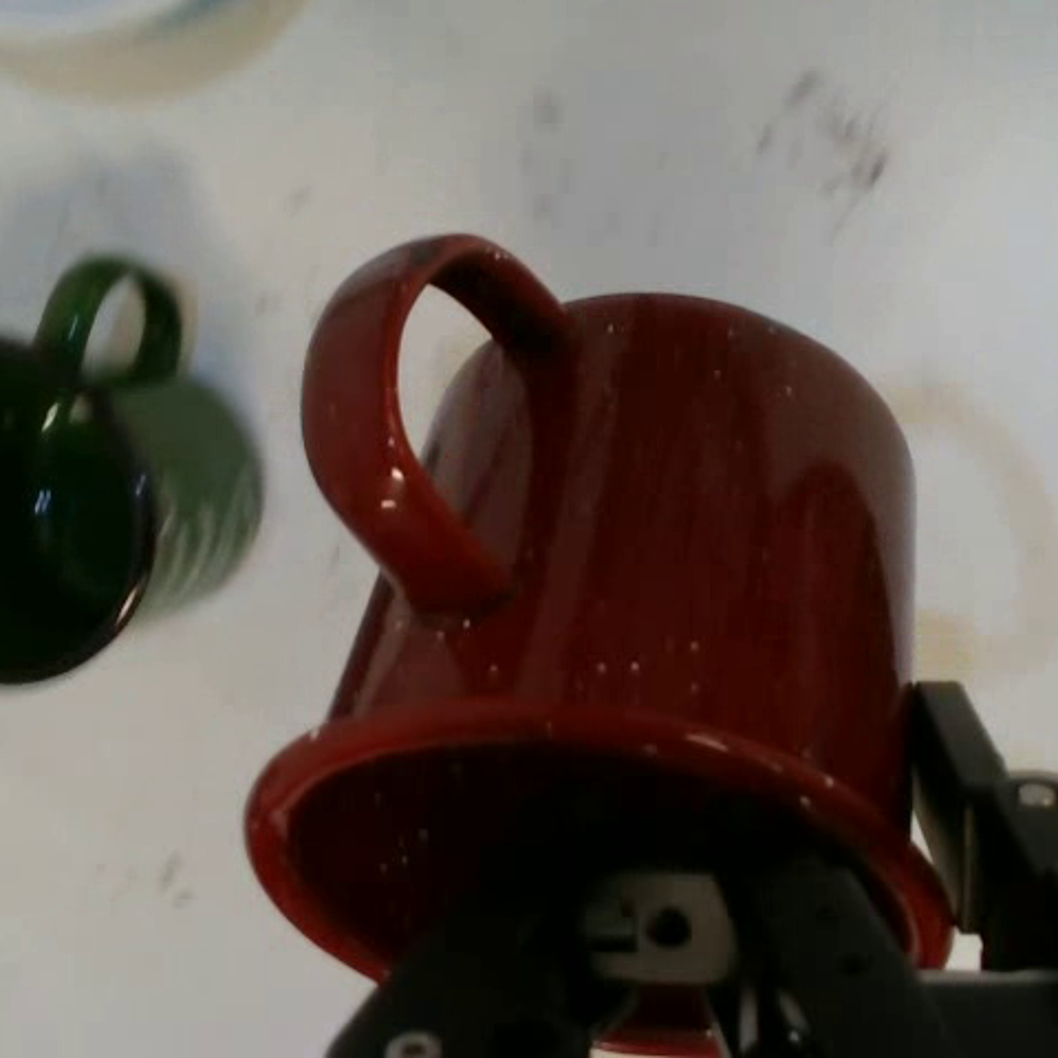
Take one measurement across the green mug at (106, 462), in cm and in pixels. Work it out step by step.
Physical size ≈ 9.9 cm
Edges: (106, 256), (106, 644)
Apparent size = 644 - 256 = 388 px
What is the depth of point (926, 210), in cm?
36.3
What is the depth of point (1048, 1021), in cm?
10.5
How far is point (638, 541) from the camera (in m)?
0.15
